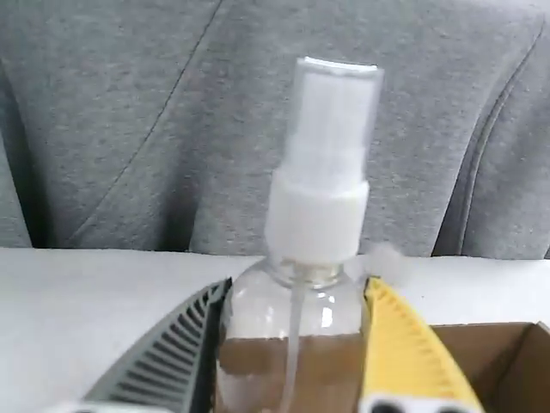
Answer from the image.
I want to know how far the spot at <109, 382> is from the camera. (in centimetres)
That's 7.8 centimetres.
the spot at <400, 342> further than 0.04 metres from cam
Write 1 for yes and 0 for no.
1
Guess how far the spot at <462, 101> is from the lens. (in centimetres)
I'd say 26.8 centimetres.
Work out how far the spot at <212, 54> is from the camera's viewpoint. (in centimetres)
Maybe 23.7 centimetres.
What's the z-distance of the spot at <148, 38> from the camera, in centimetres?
Depth: 22.8 centimetres.
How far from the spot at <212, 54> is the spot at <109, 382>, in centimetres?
They're about 20.3 centimetres apart.
